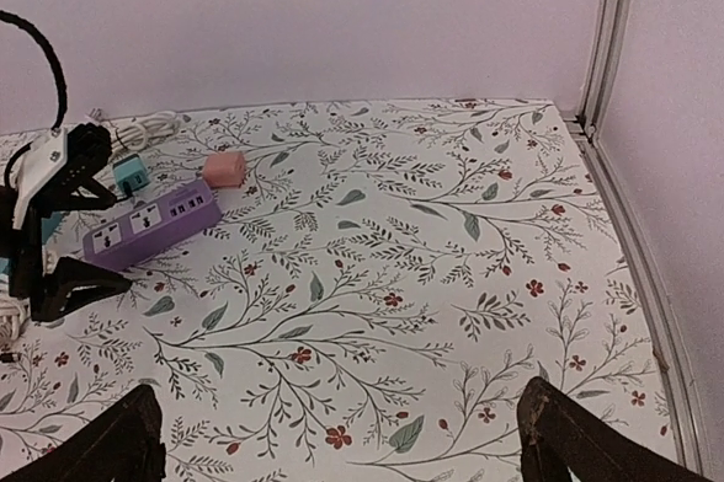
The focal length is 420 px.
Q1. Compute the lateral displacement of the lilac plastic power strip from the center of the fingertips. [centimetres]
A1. left 17.6

